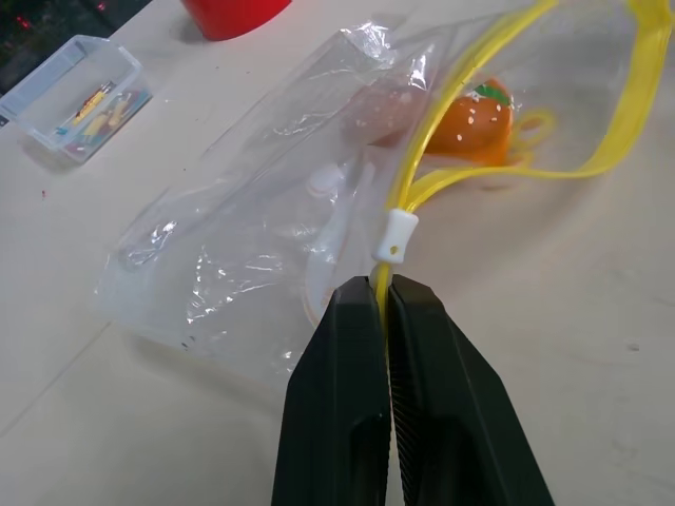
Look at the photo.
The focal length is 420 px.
closer one? the small white slider @ [392, 233] / pixel [592, 194] the small white slider @ [392, 233]
closer one? pixel [141, 218] / pixel [492, 224] pixel [492, 224]
closer one? pixel [34, 386] / pixel [167, 55] pixel [34, 386]
closer one? pixel [303, 247] / pixel [531, 289] pixel [531, 289]
Measure the straight-line distance from the small white slider @ [392, 233] to pixel [492, 224]. approximately 8.8 cm
